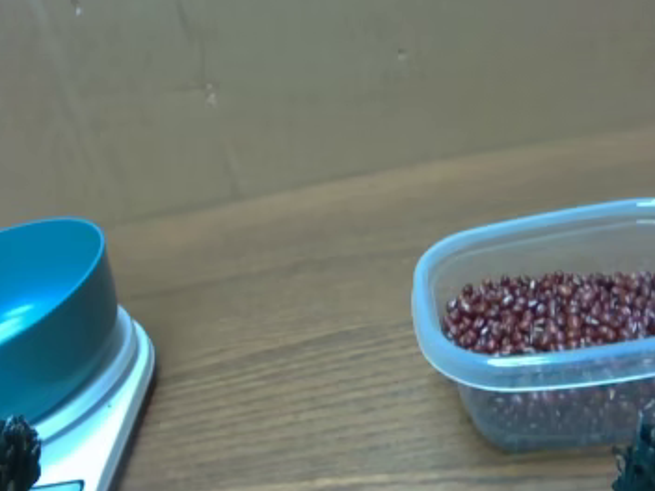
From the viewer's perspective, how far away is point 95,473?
1.059ft

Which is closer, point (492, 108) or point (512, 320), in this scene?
point (512, 320)

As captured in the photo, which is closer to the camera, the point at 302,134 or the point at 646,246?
the point at 646,246

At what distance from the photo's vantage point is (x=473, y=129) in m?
0.600

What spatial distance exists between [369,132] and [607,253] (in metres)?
0.319

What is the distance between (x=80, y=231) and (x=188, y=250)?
0.559ft

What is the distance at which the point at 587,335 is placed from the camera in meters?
0.289

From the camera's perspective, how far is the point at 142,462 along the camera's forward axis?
0.351 metres

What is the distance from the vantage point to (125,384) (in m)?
0.377

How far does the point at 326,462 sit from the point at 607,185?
1.095 feet

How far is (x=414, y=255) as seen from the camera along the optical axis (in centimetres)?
47.1

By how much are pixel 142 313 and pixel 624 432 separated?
0.361 m

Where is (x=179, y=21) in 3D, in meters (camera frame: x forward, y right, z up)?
(0.566, -0.139, 0.212)

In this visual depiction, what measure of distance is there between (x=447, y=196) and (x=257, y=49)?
0.749ft

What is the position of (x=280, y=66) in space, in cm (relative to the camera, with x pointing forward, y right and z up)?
(58.1, -4.6, 17.4)

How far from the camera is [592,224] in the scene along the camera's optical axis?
330 mm

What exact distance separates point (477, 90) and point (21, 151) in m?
0.475

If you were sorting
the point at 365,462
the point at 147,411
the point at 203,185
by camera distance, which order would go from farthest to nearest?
the point at 203,185 > the point at 147,411 > the point at 365,462

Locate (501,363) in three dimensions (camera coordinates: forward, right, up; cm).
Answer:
(24.9, 7.2, -4.9)

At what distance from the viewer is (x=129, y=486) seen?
338 millimetres

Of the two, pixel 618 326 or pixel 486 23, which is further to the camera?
pixel 486 23

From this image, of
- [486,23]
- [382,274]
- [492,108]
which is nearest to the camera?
[382,274]

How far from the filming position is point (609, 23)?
544 mm
